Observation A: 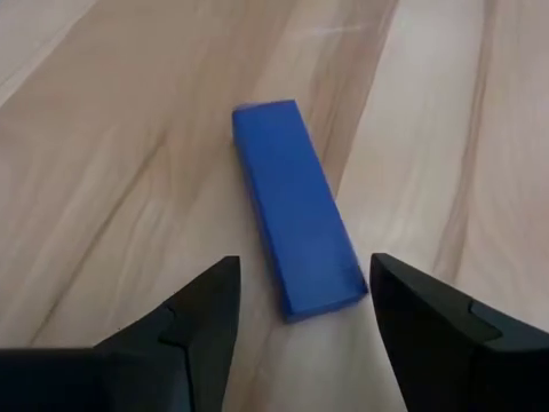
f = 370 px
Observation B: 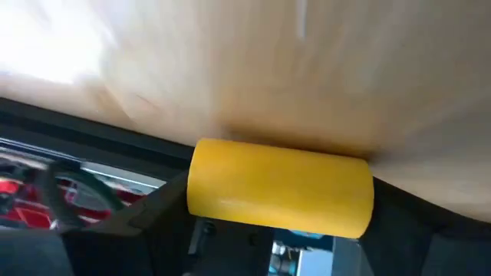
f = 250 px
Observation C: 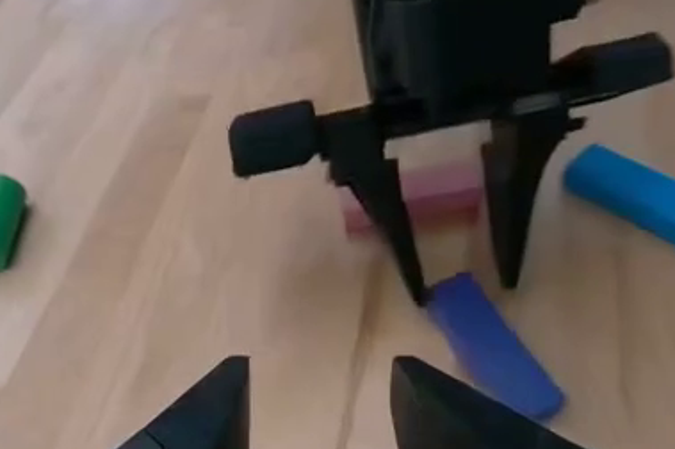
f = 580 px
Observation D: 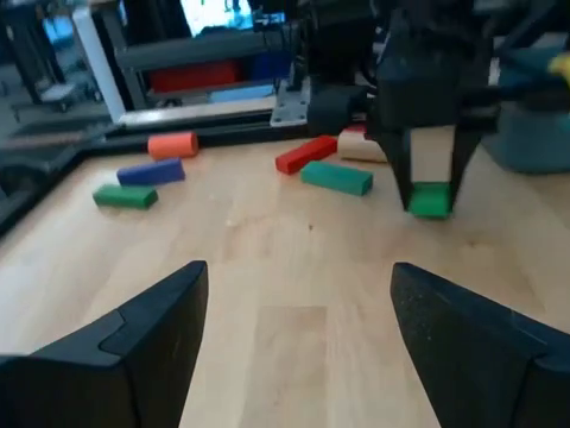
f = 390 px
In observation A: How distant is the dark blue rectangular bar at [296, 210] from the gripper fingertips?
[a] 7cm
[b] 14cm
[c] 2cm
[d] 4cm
[c]
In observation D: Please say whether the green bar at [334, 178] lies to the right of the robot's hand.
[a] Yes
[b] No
[a]
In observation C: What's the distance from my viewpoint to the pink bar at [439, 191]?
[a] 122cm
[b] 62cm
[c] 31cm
[c]
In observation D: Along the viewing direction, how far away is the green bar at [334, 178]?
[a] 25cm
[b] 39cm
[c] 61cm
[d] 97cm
[b]
